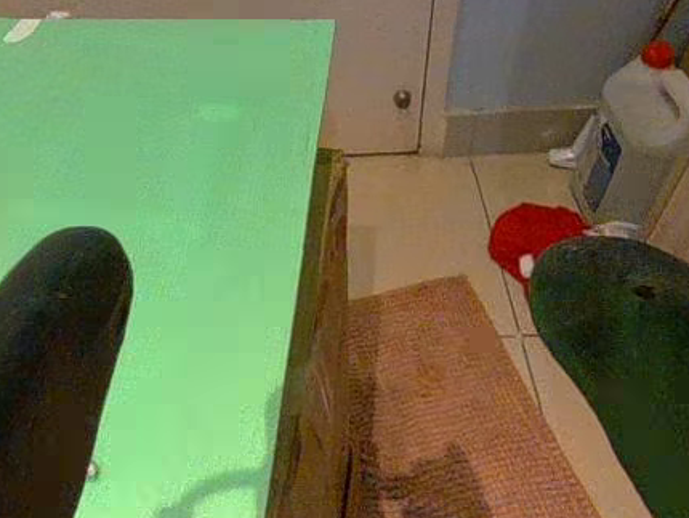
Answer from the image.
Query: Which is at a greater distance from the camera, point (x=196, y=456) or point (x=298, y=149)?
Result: Point (x=298, y=149).
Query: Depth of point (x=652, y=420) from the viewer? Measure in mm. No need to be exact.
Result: The depth is 84 millimetres.
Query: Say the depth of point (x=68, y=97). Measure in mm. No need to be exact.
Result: About 413 millimetres.
